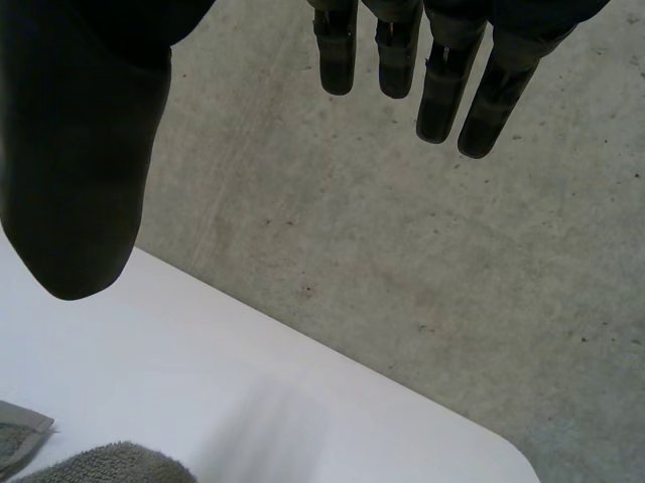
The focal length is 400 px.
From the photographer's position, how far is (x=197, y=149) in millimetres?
688

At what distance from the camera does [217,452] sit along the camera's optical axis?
408 mm

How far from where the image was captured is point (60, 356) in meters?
0.435

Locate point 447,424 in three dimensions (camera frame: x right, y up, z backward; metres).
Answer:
(0.205, -0.297, -0.628)

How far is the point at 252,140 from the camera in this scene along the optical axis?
2.197 feet

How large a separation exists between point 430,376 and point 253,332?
31.0 cm

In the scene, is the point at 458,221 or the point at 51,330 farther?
the point at 458,221

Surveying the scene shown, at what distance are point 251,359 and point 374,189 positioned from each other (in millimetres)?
325

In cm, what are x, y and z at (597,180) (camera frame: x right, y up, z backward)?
(41.7, 8.7, -59.0)

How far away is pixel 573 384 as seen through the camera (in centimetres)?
63.5

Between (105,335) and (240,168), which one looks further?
(240,168)

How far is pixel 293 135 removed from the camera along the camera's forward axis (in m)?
0.657

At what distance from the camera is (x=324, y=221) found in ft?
2.193

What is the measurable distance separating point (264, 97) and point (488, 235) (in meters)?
0.427

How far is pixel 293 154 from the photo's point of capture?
0.661 meters

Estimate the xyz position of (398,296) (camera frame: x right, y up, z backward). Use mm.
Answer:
(133, -97, -664)

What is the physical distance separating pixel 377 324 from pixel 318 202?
0.230 metres

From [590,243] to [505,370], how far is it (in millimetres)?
242

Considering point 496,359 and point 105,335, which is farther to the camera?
point 496,359

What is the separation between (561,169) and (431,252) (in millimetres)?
229

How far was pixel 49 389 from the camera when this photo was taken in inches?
15.49
